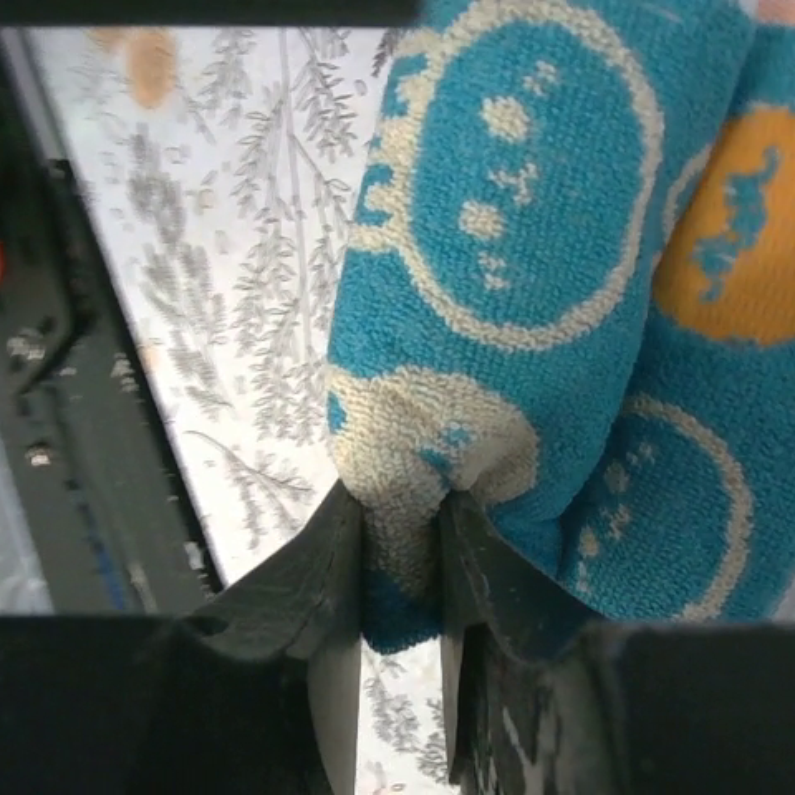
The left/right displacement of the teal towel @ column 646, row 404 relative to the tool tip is 4.5 centimetres to the right.
